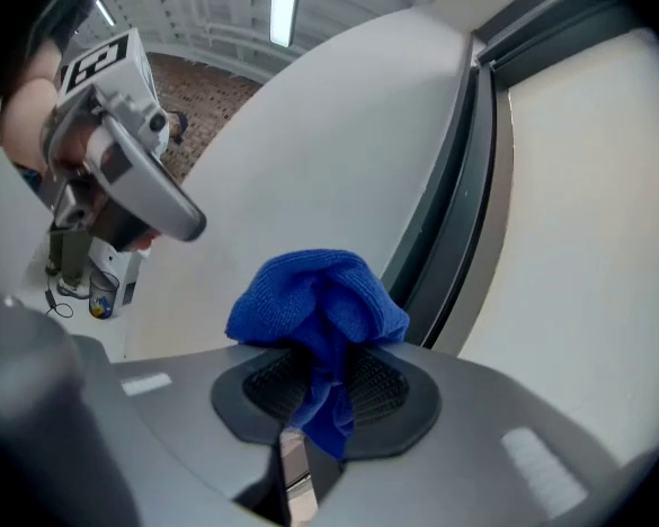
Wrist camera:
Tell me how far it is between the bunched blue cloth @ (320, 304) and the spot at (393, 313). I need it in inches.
1.6 inches

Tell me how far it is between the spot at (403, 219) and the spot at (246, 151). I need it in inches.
8.9 inches

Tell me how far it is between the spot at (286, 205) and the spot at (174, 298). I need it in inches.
7.5 inches

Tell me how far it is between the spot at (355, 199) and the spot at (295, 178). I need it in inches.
3.2 inches

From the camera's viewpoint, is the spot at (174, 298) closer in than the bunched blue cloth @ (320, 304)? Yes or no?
no

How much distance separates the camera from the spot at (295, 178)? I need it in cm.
19.0 centimetres

